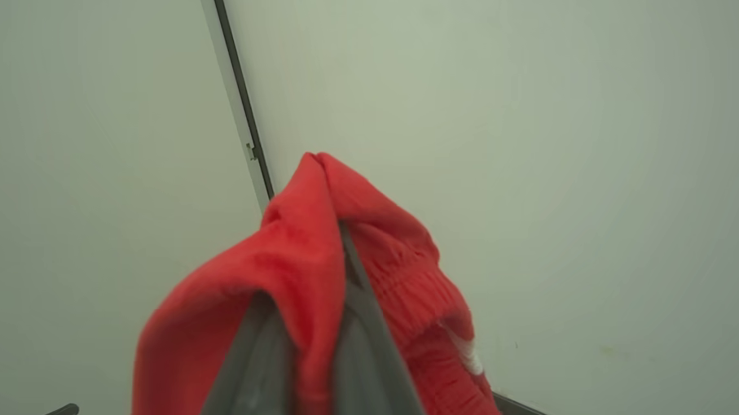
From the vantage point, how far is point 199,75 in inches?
28.58

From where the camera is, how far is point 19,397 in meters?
0.51

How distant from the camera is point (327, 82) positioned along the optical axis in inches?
27.51

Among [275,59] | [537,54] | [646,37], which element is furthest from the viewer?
[275,59]

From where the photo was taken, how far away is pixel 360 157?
0.71 metres

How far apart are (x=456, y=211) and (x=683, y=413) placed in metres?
0.38

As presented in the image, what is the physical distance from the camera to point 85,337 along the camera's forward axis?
588 millimetres

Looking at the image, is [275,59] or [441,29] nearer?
[441,29]

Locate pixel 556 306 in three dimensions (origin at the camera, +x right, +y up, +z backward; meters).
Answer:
(0.257, -0.137, -0.562)

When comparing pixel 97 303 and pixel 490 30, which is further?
pixel 97 303

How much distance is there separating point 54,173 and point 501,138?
0.64 meters

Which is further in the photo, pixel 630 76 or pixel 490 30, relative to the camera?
pixel 490 30

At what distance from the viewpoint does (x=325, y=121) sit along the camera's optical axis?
73.5cm

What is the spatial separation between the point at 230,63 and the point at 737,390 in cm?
91.4

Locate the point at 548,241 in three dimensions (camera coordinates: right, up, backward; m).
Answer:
(0.234, -0.044, -0.538)

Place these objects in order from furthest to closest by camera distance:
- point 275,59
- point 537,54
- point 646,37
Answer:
point 275,59, point 537,54, point 646,37

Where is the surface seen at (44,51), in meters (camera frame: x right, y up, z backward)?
(-0.475, 0.230, -0.530)

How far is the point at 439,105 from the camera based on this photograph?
572 millimetres

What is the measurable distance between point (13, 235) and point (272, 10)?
0.56m

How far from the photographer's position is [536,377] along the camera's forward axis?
0.62m

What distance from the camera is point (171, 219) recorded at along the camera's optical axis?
0.70 m

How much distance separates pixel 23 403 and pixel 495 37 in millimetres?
825

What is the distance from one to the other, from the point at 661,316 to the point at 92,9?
35.21 inches
